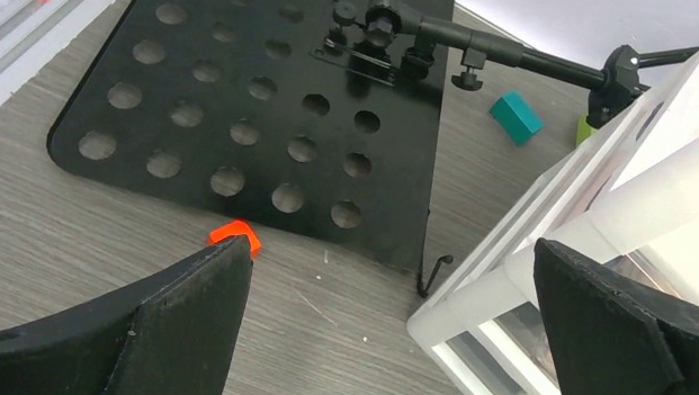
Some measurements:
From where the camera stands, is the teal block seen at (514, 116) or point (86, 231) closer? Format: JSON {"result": "point (86, 231)"}
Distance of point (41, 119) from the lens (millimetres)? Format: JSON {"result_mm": 352}
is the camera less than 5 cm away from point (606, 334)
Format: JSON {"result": false}
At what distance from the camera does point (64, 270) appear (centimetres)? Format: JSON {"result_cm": 31}
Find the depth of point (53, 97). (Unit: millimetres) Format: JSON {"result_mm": 363}
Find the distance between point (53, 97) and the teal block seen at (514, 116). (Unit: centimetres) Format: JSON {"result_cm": 39}
